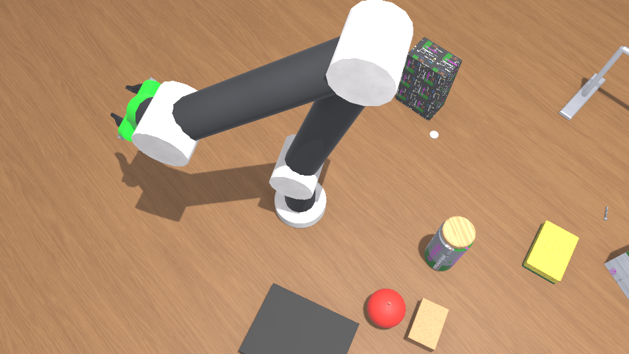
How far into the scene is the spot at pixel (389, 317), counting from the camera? roughly 88.7 centimetres
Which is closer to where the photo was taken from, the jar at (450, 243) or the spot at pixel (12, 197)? the jar at (450, 243)
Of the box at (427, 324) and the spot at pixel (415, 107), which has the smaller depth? the box at (427, 324)
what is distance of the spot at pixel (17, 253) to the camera roughly 100.1 centimetres
